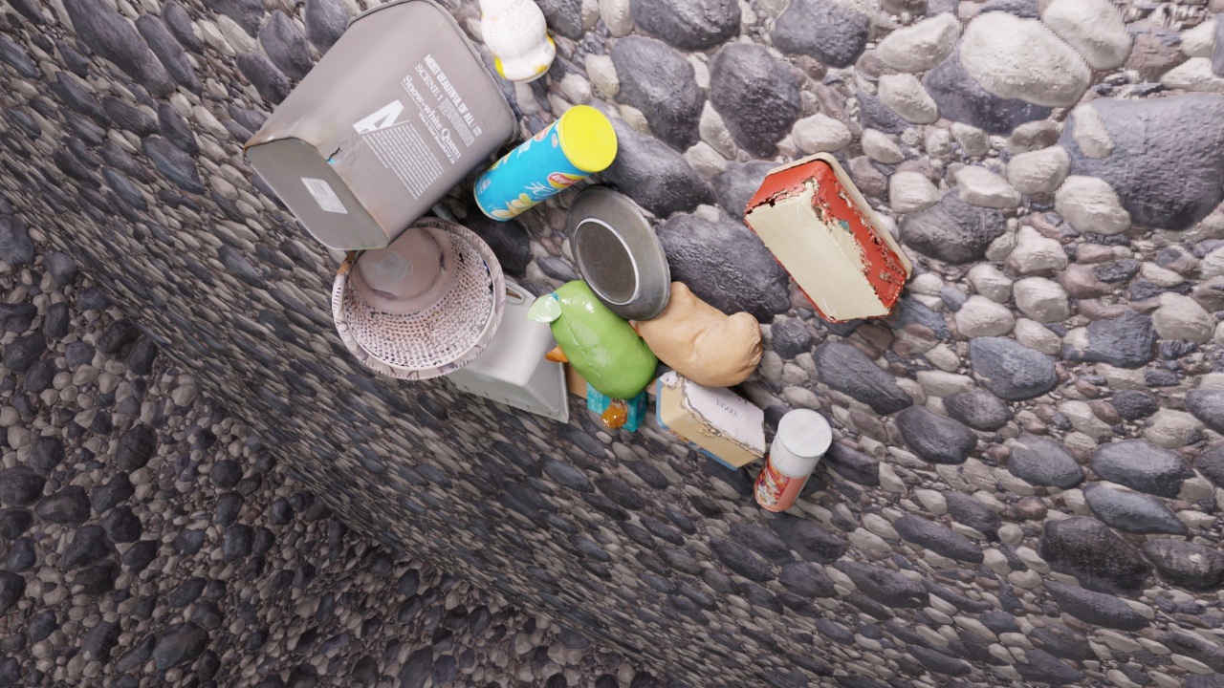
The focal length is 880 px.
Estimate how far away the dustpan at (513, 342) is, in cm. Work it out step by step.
Edge pixels: (470, 361), (568, 420)
Real span parallel to the image plane ≈ 18.2 cm
Apparent span = √((568 − 470)² + (420 − 361)²) = 114 px
Distance = focal length × real span ÷ apparent span = 880 × 18.2 ÷ 114 = 140.5 cm
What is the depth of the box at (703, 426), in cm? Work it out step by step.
Edge pixels: (655, 386), (765, 449)
Real span parallel to the image plane ≈ 17.3 cm
Apparent span = √((765 − 655)² + (449 − 386)²) = 127 px
Distance = focal length × real span ÷ apparent span = 880 × 17.3 ÷ 127 = 119.9 cm
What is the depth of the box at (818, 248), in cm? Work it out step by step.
Edge pixels: (770, 171), (889, 314)
Real span parallel to the image plane ≈ 18.2 cm
Apparent span = √((889 − 770)² + (314 − 171)²) = 186 px
Distance = focal length × real span ÷ apparent span = 880 × 18.2 ÷ 186 = 86.1 cm
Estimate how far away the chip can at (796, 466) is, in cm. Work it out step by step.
Edge pixels: (815, 411), (765, 509)
Real span parallel to the image plane ≈ 15.8 cm
Apparent span = √((815 − 765)² + (509 − 411)²) = 110 px
Distance = focal length × real span ÷ apparent span = 880 × 15.8 ÷ 110 = 126.4 cm
